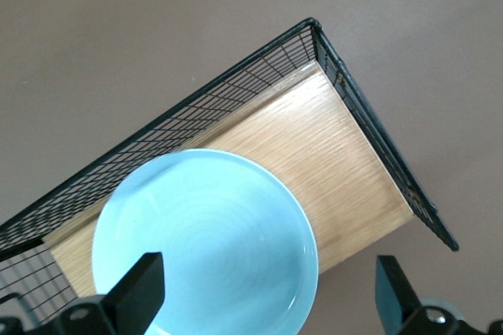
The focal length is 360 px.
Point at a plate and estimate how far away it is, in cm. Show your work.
Pixel: (230, 229)
Edges: (92, 252), (316, 252)
Size in the image = 316 - 92 = 224 px
Real size: about 17.8 cm
Distance from the camera = focal length * real size / size in the image = 360 * 17.8 / 224 = 28.6 cm
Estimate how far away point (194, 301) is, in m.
0.289
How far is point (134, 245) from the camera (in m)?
0.292
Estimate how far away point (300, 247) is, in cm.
28.2
